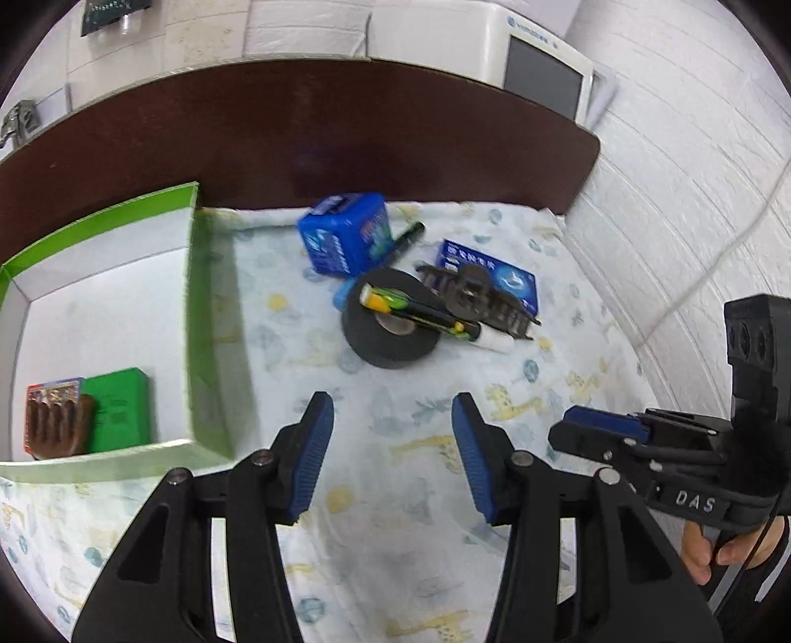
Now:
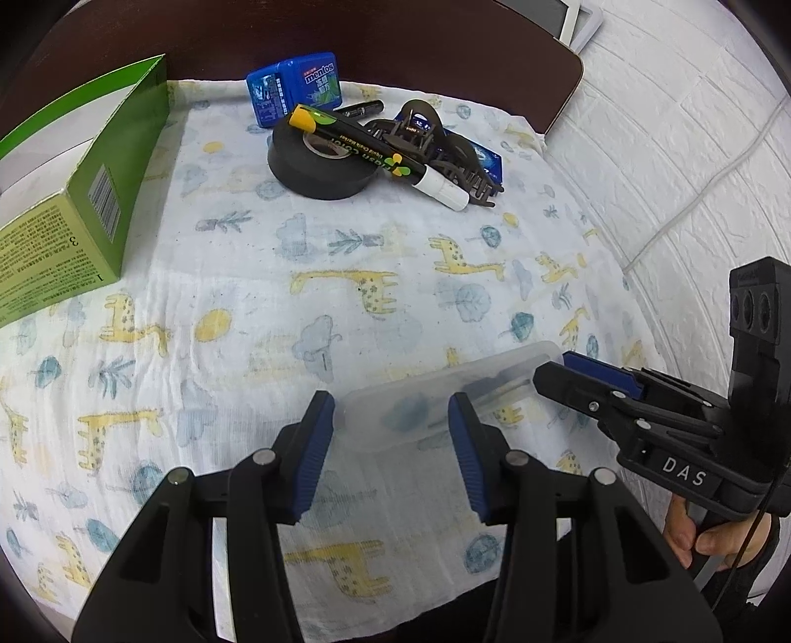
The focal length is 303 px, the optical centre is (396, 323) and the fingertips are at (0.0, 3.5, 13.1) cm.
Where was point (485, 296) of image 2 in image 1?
[528, 432]
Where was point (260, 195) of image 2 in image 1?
[343, 369]
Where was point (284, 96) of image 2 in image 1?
[344, 255]
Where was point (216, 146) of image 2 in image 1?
[281, 301]
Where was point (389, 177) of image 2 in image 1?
[449, 336]
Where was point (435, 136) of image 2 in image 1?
[488, 296]
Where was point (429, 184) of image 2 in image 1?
[483, 339]
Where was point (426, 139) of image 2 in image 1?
[480, 302]
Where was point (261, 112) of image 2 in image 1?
[317, 260]
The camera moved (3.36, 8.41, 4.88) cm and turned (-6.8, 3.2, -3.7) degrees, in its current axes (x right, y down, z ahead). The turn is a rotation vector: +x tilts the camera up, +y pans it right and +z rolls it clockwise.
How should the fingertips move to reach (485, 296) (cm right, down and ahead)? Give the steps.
Same point in image 1: (528, 432)
Lens distortion: too large to triangulate
Depth ≈ 18.1 cm
Right of the camera = (x − centre x) × depth / focal length = (485 − 396) × 18.1 / 303 = 5.3 cm
Down from the camera = (y − centre y) × depth / focal length = (296 − 323) × 18.1 / 303 = -1.6 cm
Offset = (right, down, depth) − fingertips = (5.3, -1.6, 18.1) − (0.0, 3.5, 13.1) = (5.3, -5.1, 5.0) cm
Between the fingers? no
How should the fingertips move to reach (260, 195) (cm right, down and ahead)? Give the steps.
Same point in image 1: (343, 369)
Lens distortion: too large to triangulate
Depth ≈ 16.3 cm
Right of the camera ≈ -8.5 cm
Down from the camera ≈ -7.9 cm
Offset = (right, down, depth) − fingertips = (-8.5, -7.9, 16.3) − (0.0, 3.5, 13.1) = (-8.5, -11.4, 3.2) cm
Between the fingers? no
